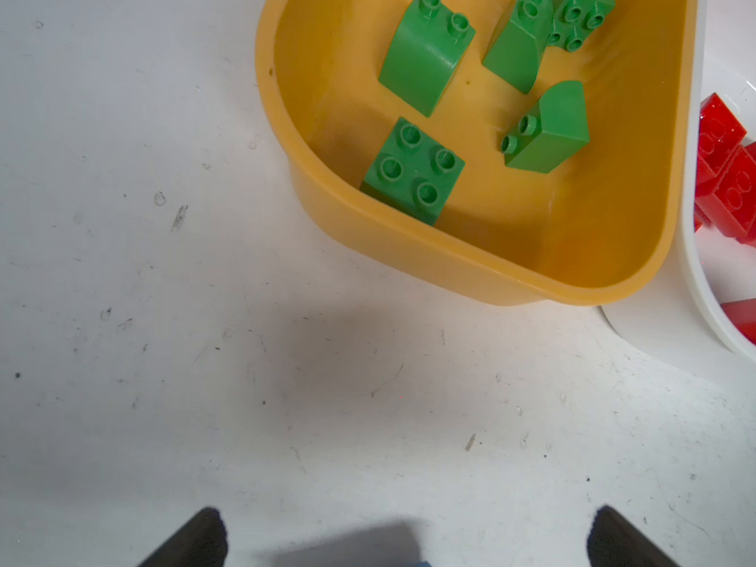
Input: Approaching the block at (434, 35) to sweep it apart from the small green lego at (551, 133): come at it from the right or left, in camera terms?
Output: right
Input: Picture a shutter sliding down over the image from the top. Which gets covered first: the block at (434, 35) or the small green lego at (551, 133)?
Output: the block
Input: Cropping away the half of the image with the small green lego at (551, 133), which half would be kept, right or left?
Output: left
